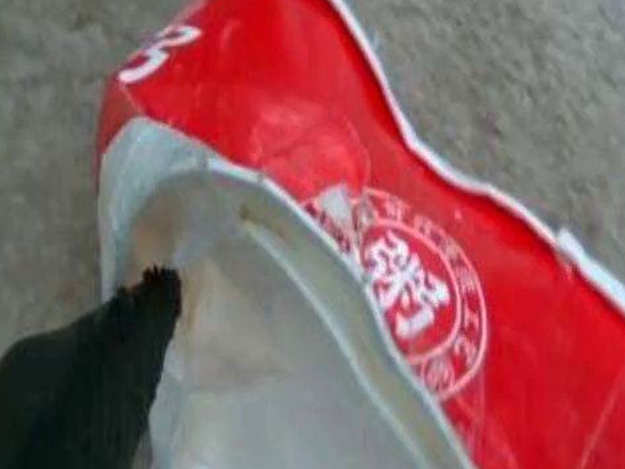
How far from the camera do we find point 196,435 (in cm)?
13.6

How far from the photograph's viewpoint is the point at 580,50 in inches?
8.02

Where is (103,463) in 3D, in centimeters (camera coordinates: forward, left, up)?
(9.5, 3.0, -2.5)

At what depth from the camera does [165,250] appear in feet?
0.431

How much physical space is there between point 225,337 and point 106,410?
0.041 meters

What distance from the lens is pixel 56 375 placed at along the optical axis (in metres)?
0.089

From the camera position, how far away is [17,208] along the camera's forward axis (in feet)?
0.479

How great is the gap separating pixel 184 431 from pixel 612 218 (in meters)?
0.133

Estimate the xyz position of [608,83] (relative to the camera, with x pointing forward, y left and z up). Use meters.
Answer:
(0.203, -0.097, 0.037)

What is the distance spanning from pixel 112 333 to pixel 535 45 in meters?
0.151

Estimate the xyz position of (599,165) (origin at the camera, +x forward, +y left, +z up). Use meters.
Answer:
(0.192, -0.089, 0.016)

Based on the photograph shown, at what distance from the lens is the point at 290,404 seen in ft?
0.443

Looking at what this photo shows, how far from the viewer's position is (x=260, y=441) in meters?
0.136

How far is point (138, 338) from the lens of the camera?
10.7cm

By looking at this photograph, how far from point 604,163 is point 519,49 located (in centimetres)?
3.8

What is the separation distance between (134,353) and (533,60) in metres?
0.144

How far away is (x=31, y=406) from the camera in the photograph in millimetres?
83

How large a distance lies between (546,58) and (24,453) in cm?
17.3
